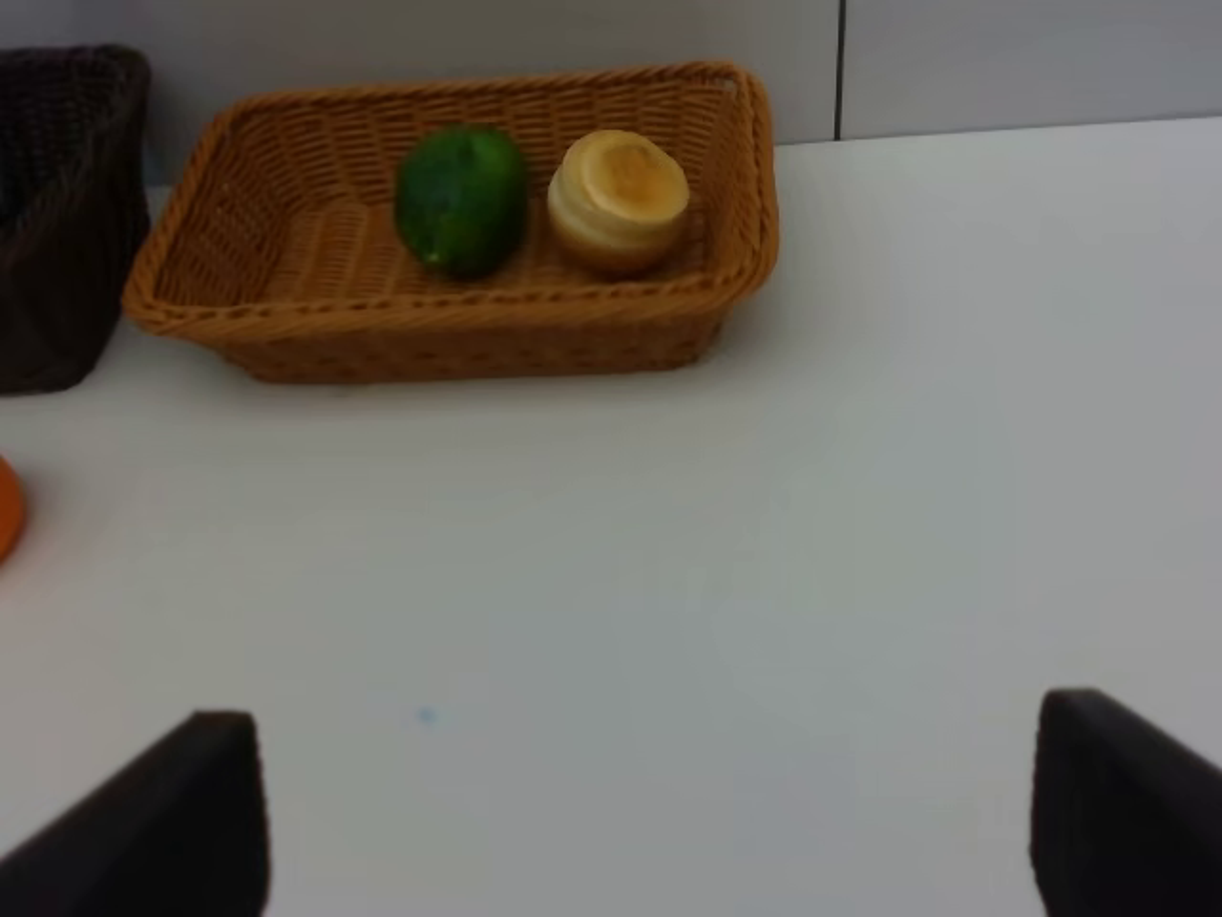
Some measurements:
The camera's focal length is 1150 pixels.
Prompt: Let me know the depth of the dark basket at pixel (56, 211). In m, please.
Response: Depth: 0.527 m.

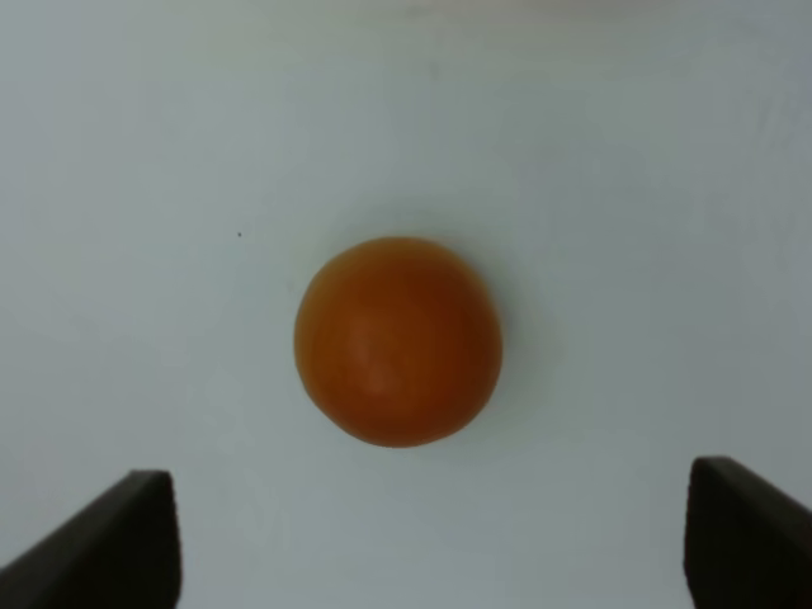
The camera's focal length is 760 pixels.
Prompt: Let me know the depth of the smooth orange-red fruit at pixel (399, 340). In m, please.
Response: Depth: 0.224 m.

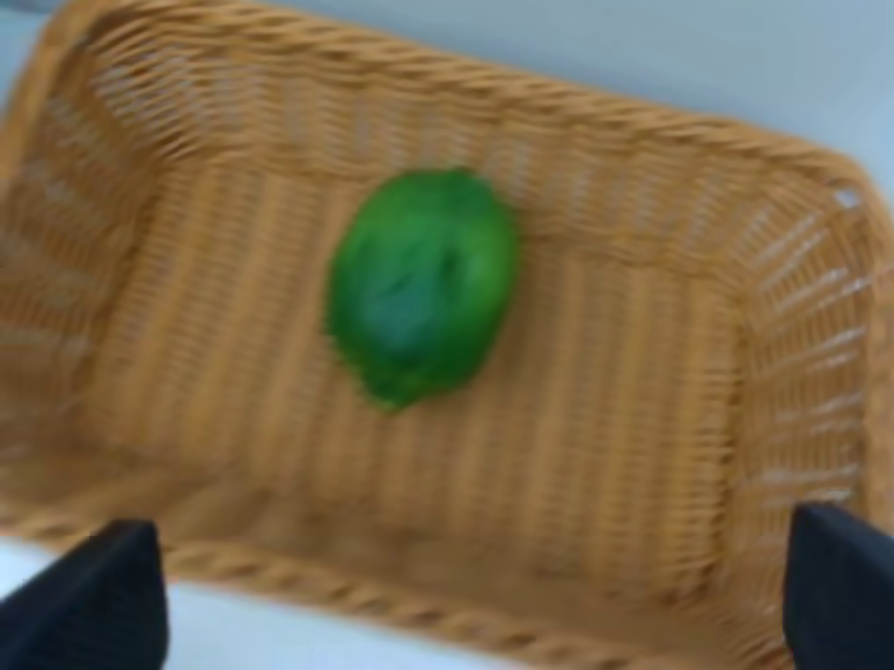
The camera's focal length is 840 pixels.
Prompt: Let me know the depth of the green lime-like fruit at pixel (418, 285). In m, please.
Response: Depth: 0.261 m.

